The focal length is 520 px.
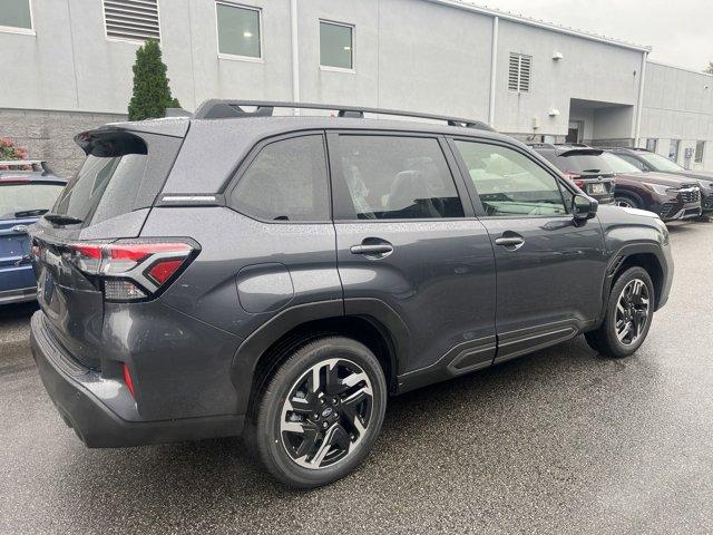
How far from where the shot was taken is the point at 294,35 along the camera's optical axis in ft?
42.7

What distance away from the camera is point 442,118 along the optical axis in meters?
3.23

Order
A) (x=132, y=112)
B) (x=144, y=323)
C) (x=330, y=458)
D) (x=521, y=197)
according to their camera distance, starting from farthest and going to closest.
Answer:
(x=132, y=112)
(x=521, y=197)
(x=330, y=458)
(x=144, y=323)

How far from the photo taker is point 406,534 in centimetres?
225

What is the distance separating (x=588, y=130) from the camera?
2445 cm

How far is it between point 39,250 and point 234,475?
1.52 meters

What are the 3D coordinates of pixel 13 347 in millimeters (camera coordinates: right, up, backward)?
(-3030, -704, -4598)

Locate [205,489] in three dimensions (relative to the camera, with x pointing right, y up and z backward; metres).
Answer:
(-0.74, -1.10, -2.56)

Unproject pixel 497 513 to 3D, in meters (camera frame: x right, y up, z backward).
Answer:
(0.64, -1.12, -2.38)

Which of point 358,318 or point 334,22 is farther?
point 334,22

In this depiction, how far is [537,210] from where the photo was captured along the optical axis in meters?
3.52

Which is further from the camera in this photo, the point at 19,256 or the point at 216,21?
the point at 216,21

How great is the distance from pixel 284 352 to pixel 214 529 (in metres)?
0.82

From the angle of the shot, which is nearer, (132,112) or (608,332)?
(608,332)

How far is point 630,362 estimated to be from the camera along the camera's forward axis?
161 inches

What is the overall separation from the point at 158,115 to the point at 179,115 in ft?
28.5

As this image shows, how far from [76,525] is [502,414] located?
2405 mm

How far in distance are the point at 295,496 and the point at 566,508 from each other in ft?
4.17

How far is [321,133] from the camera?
8.67ft

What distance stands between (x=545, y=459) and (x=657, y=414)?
102 centimetres

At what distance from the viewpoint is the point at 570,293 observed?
355 cm

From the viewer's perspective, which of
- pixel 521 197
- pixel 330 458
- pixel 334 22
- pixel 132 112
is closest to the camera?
pixel 330 458

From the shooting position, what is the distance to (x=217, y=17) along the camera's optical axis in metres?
12.1
